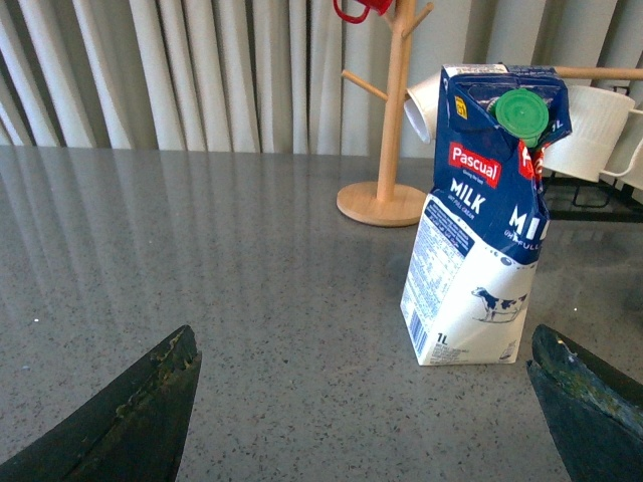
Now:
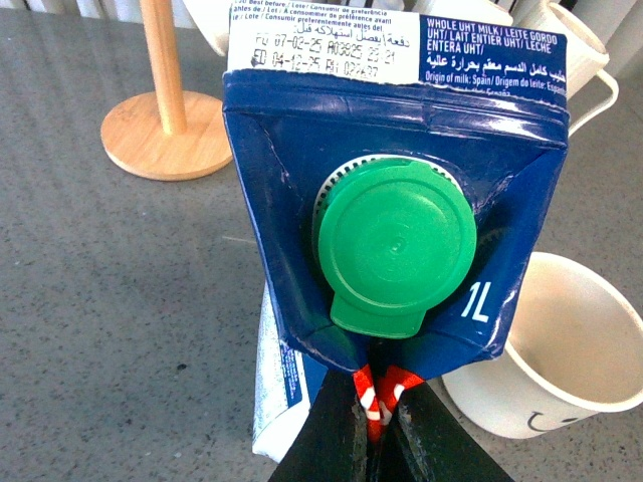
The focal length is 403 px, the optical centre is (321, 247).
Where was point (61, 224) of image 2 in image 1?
[331, 247]
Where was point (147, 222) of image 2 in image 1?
[386, 247]
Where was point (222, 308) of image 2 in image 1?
hidden
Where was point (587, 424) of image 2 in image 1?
out of view
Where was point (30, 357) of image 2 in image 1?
[344, 308]
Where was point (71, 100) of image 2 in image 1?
[307, 191]
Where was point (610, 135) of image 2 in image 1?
out of view
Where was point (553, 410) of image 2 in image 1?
out of view
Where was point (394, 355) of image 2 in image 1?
on the gripper
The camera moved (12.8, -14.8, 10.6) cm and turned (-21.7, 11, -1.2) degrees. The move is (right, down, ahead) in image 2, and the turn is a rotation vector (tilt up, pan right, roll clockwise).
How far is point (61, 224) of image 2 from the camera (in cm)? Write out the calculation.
Match in image 1: (331, 247)
Lens distortion: small
Corrected for the turn = (331, 247) rotated by (21.7, -11, 1.2) degrees = (251, 84)
Disparity in x = 251 - 61 = 190 px
Pixels from centre = 251 - 321 = -70 px
Depth = (focal length × move right - pixels from centre × move ahead) / disparity = (403 × 12.8 - (-70) × 10.6) / 190 = (5158.4 - (-742)) / 190 = 5900.4 / 190 = 31.1 cm
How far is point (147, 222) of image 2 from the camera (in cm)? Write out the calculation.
Match in image 1: (386, 247)
Lens distortion: small
Corrected for the turn = (386, 247) rotated by (21.7, -11, 1.2) degrees = (311, 88)
Disparity in x = 311 - 147 = 164 px
Pixels from centre = 311 - 321 = -10 px
Depth = (focal length × move right - pixels from centre × move ahead) / disparity = (403 × 12.8 - (-10) × 10.6) / 164 = (5158.4 - (-106)) / 164 = 5264.4 / 164 = 32.1 cm
